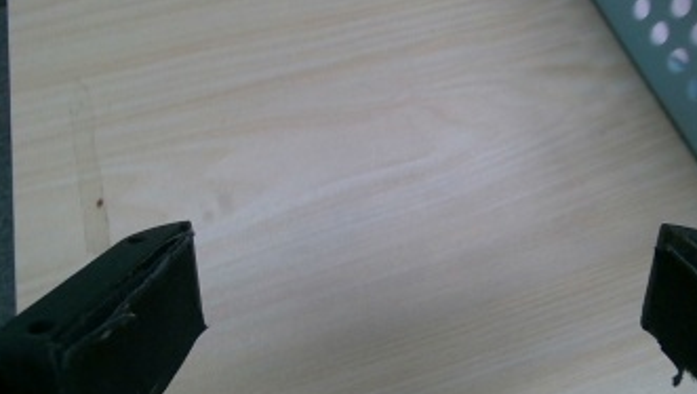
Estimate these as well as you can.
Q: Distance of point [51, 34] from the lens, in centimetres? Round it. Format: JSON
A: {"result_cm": 24}
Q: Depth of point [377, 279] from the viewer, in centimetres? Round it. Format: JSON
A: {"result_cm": 18}
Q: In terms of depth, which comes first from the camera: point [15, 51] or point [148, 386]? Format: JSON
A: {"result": "point [148, 386]"}
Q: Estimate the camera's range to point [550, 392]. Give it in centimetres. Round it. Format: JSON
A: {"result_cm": 16}
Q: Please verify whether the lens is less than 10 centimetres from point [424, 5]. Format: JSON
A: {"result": false}
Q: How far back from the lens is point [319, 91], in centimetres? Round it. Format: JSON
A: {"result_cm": 21}
